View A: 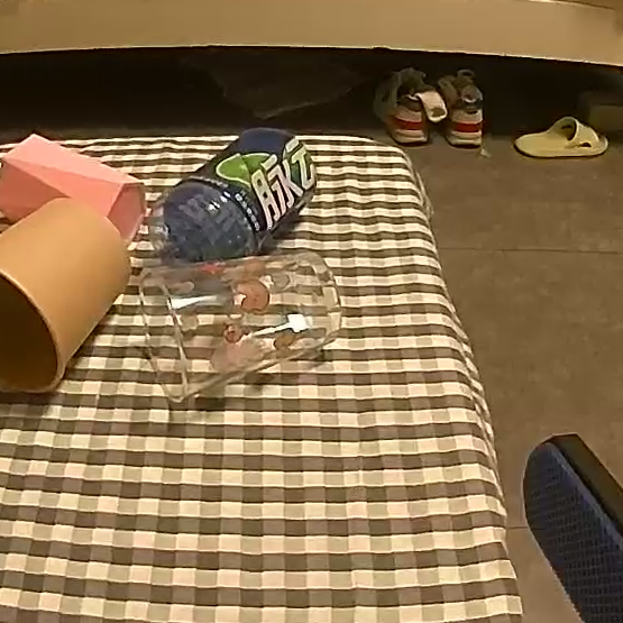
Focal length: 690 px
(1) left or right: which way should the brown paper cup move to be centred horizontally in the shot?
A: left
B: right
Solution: B
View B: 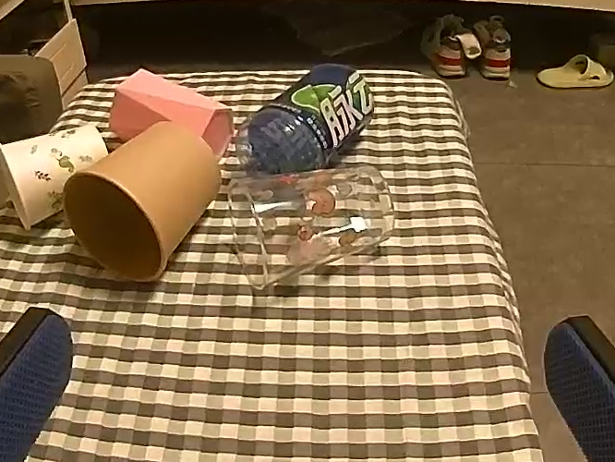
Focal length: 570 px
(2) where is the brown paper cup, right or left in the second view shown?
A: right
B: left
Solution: B
